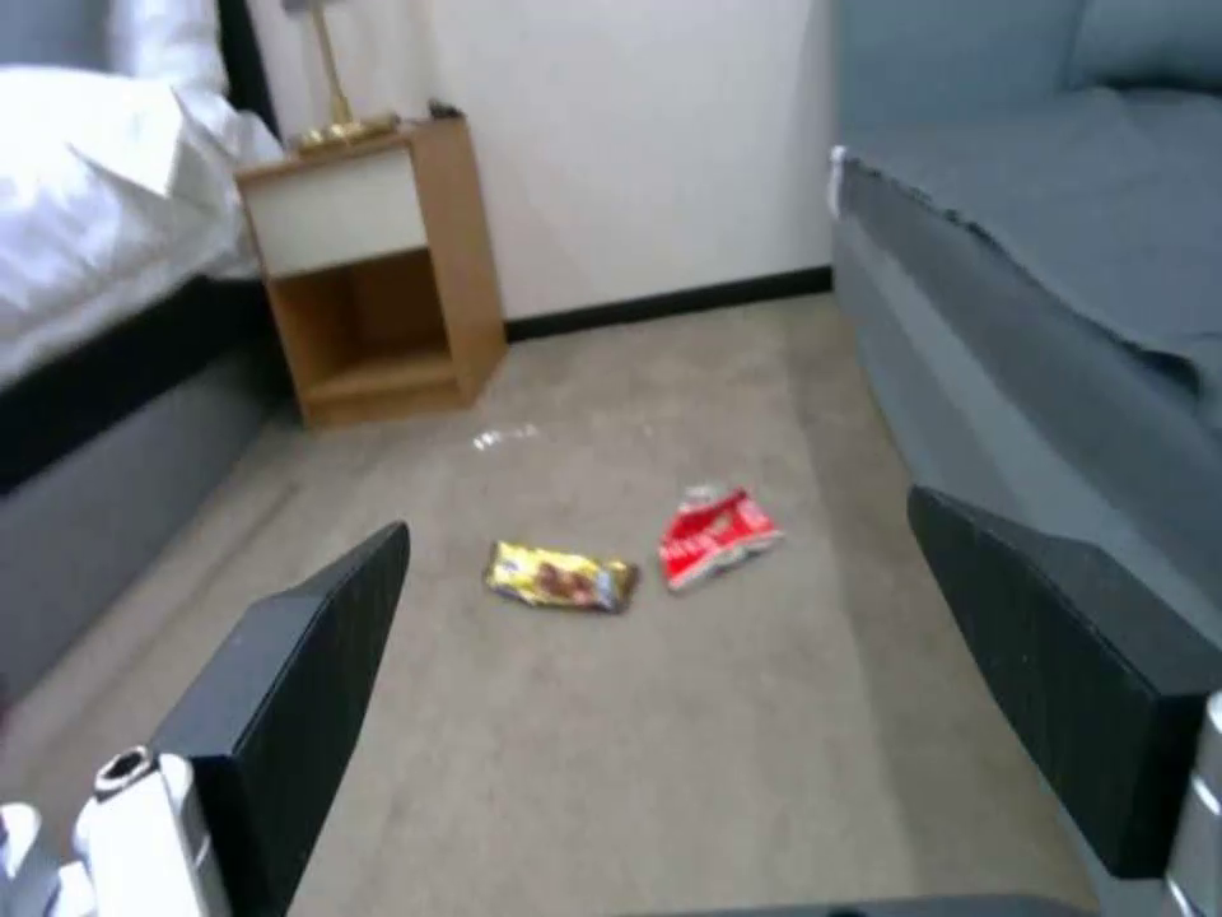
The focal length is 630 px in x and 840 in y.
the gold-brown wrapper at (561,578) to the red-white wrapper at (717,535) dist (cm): 20
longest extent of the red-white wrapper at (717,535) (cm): 15
